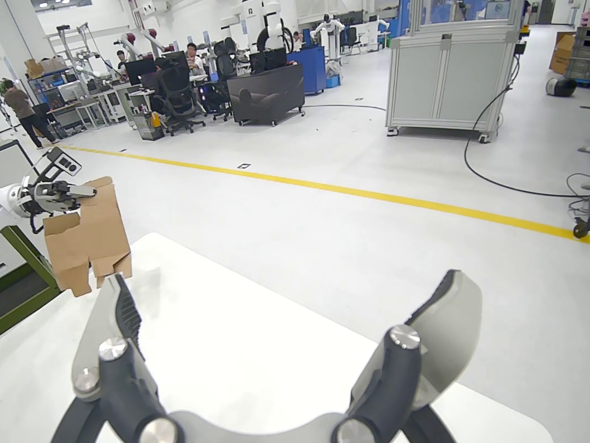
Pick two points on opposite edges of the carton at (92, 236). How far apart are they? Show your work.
Real size ≈ 14.5 cm
Opposite edges: (47, 248), (124, 228)
Size in pixels = sqrt((124 - 47)^2 + (248 - 228)^2) = 80 px
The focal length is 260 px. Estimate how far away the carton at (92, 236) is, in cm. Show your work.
Distance = focal length * real size / size in pixels = 260 * 14.5 / 80 = 47.1 cm
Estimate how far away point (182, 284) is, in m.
0.64
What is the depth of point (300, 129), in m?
3.41
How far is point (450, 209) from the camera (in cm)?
175.3
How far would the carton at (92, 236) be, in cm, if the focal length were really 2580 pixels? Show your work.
Distance = focal length * real size / size in pixels = 2580 * 14.5 / 80 = 467.6 cm
